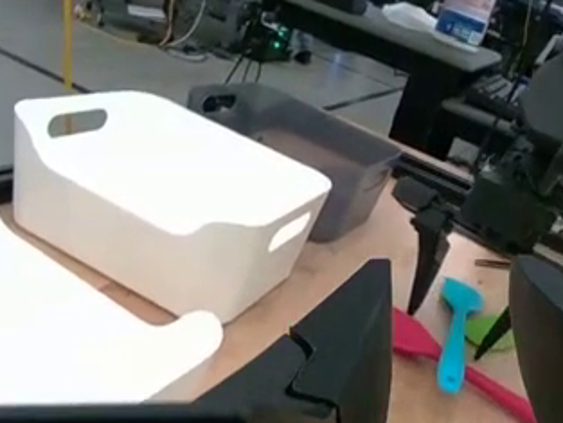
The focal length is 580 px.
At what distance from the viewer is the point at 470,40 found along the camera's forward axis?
1.17m

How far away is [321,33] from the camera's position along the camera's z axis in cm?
114.9

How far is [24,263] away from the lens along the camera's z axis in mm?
320

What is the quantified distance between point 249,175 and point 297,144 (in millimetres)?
213

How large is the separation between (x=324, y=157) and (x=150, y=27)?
13.623 feet

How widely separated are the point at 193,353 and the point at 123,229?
0.15m

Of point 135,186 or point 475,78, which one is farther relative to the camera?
point 475,78

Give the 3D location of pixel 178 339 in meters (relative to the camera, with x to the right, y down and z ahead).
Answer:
(-0.043, 0.055, 0.271)

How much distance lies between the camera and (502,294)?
54.2cm

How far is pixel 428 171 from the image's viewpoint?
30.72 inches

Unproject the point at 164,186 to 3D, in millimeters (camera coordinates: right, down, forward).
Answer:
(-97, -22, 527)

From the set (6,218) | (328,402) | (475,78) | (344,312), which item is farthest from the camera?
(475,78)

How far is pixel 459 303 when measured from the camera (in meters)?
0.48

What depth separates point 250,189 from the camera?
48.7 cm

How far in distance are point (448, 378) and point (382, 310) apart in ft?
1.04

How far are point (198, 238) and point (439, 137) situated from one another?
82.3cm

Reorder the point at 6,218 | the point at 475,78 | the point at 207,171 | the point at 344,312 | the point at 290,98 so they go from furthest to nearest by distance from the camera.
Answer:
the point at 475,78, the point at 290,98, the point at 207,171, the point at 6,218, the point at 344,312

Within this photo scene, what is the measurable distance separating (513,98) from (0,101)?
245.4 centimetres

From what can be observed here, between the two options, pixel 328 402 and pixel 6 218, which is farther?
pixel 6 218

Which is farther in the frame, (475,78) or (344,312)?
(475,78)

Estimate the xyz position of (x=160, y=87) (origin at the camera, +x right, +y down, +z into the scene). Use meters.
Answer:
(-0.700, -0.746, 3.634)

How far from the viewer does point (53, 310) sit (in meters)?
0.31

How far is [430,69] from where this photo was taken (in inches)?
41.16
